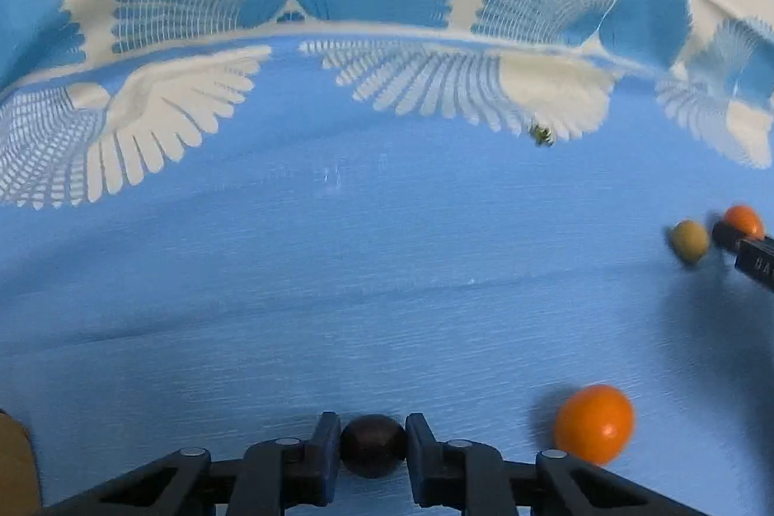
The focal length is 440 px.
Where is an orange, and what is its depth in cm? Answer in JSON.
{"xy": [593, 427], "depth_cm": 15.7}
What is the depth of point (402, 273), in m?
0.207
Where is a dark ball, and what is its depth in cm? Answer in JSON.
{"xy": [372, 448], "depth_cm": 13.9}
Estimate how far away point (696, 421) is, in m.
0.183
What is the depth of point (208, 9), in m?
0.246
